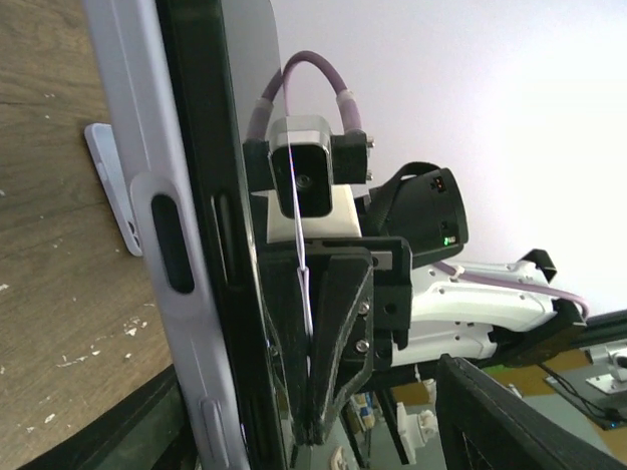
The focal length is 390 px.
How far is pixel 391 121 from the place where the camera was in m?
0.711

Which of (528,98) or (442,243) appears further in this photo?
(528,98)

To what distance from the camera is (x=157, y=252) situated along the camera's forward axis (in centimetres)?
6.8

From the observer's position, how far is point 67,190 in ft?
1.238

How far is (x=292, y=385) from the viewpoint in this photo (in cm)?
14.2

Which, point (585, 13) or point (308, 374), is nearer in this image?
point (308, 374)

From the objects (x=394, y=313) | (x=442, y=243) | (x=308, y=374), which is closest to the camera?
(x=308, y=374)

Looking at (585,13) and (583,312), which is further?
(585,13)

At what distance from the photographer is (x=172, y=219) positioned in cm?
6.7

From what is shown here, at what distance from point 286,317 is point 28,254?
276 mm

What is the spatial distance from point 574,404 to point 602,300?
214 mm

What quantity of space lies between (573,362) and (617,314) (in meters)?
0.125

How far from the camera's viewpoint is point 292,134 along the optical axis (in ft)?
0.534

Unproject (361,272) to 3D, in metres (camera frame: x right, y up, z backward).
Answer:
(0.022, -0.017, -0.178)

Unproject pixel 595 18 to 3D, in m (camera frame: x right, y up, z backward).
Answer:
(0.446, 0.342, -0.614)

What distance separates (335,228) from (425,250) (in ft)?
0.298

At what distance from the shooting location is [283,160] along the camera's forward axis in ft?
0.547

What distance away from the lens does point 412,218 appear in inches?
10.43

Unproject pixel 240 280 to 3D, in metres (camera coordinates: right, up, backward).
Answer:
(-0.013, -0.008, -0.072)

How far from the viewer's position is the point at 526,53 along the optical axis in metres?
0.644

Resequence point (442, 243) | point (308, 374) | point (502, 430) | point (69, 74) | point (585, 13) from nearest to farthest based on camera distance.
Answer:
point (502, 430), point (308, 374), point (442, 243), point (69, 74), point (585, 13)

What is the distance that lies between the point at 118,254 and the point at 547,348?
18.59 inches

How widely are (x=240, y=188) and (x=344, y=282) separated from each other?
11.3 centimetres
